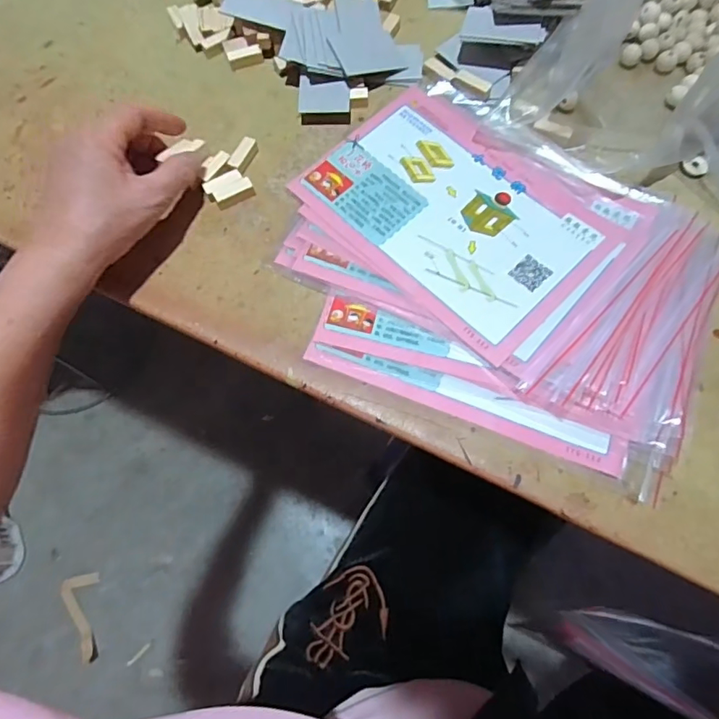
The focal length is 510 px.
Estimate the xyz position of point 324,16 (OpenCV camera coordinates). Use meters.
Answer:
(-0.029, -0.284, 0.418)

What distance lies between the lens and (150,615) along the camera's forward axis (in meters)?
0.974

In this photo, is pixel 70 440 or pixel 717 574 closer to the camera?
pixel 717 574

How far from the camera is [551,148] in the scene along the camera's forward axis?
15.21 inches

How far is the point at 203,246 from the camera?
38.1cm

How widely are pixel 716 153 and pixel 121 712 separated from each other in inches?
46.00

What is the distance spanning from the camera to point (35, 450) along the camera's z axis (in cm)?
108.6

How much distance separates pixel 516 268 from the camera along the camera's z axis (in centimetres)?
35.9

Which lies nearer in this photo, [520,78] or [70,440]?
[520,78]

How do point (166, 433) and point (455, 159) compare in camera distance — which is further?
point (166, 433)

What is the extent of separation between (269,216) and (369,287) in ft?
0.323

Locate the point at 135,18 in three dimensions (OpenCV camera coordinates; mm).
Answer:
(-205, -313, 465)

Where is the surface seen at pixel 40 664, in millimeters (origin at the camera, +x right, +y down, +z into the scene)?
(-572, 545, 933)

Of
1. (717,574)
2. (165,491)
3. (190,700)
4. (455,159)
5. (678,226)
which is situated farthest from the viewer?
(165,491)

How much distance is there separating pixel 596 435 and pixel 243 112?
1.206 feet

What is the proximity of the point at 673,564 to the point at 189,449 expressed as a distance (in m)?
0.980

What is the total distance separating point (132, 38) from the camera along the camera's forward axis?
0.458 m

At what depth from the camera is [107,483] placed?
1.058 metres

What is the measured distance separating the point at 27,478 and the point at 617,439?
3.766 ft

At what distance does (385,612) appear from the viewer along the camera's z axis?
15.37 inches

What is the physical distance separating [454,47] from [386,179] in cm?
14.4

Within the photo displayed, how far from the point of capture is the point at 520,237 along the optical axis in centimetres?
36.8

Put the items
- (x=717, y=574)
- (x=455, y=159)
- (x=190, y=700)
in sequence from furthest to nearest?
(x=190, y=700)
(x=455, y=159)
(x=717, y=574)
